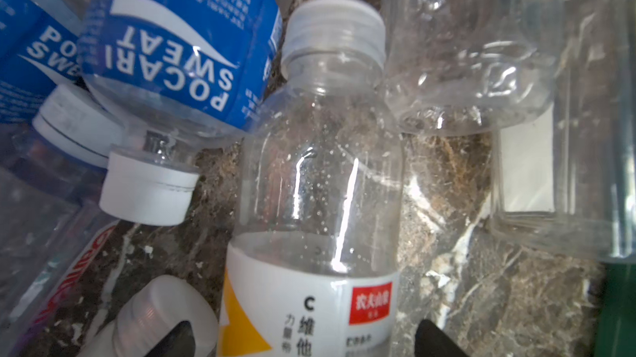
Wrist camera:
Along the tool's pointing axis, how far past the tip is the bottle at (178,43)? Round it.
Around 1in forward.

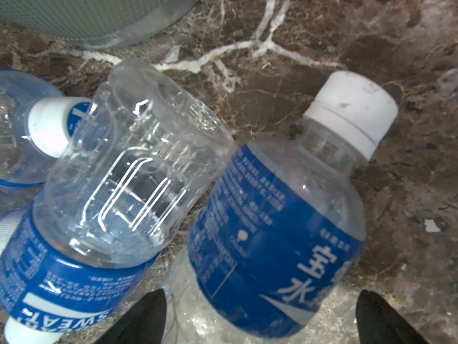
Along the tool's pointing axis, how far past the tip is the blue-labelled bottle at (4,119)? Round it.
Around 2in forward.

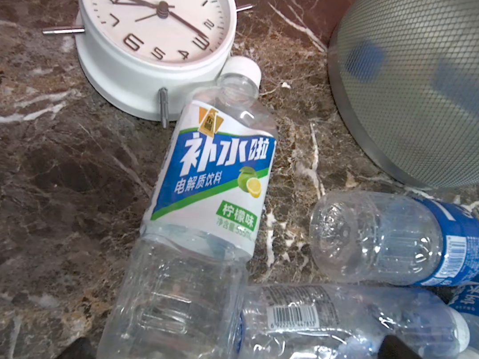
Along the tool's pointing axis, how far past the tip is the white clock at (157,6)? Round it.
Around 7in forward.

